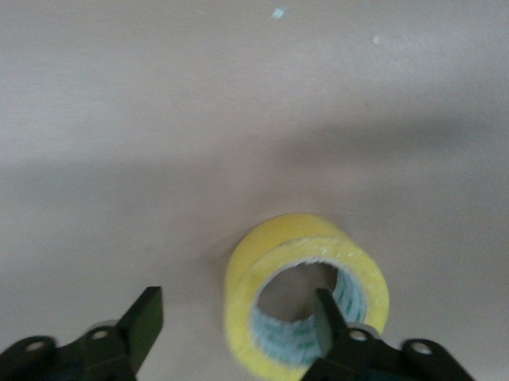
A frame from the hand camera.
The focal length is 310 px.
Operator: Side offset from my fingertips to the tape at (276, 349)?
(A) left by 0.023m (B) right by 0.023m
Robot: B
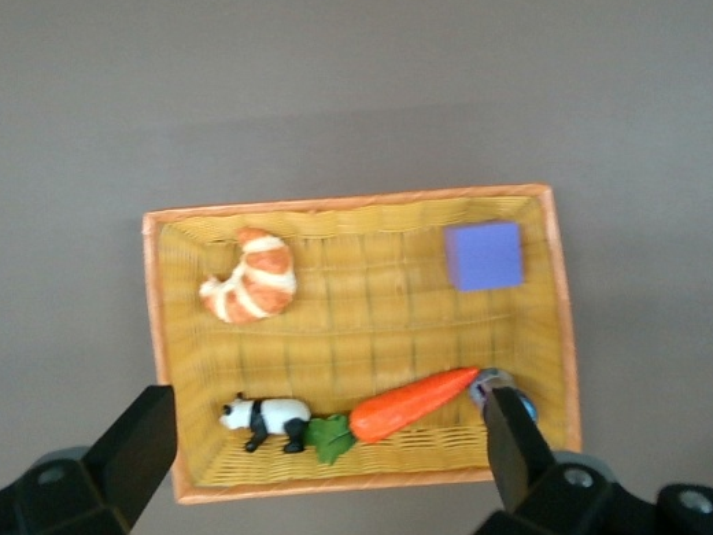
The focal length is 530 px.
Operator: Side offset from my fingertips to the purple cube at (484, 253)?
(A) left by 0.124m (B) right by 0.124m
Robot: B
